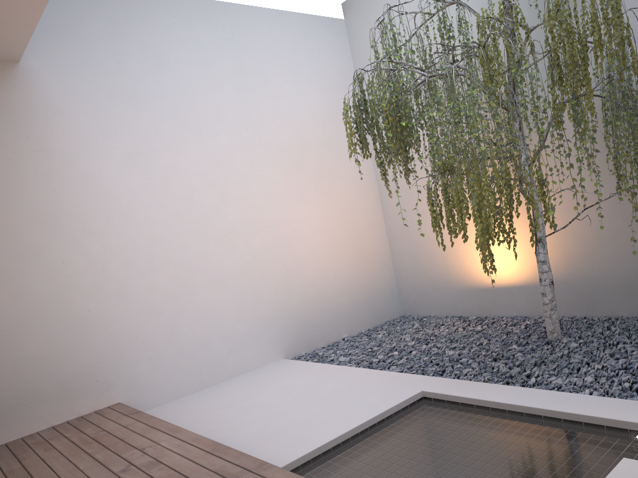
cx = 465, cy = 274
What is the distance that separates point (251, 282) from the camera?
4647mm

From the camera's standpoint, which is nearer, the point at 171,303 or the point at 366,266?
the point at 171,303

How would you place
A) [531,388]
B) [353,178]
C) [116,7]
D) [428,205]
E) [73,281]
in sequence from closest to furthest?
1. [531,388]
2. [428,205]
3. [73,281]
4. [116,7]
5. [353,178]

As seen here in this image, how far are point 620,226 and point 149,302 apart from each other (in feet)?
12.0

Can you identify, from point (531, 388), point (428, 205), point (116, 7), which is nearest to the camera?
point (531, 388)

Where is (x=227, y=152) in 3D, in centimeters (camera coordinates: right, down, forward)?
(-209, -105, 453)

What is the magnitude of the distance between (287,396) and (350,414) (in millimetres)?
825

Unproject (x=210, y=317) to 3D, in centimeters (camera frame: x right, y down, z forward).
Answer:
(-213, 36, 438)

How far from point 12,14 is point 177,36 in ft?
4.77

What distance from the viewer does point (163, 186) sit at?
415 centimetres

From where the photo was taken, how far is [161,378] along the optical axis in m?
4.10

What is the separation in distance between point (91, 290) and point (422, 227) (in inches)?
111

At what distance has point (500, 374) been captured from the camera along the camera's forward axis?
11.0ft

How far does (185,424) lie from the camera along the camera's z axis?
138 inches

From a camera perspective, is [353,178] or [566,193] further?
[353,178]

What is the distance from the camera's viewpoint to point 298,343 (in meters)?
4.96

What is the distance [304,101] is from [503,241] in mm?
3185

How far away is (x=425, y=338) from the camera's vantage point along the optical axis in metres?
4.72

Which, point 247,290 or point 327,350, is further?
point 327,350

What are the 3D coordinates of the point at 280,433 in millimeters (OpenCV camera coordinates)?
(-1055, 916, 3012)

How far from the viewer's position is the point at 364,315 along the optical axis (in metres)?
5.53

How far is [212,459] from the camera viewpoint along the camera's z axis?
2.48m

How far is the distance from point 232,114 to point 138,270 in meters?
1.55
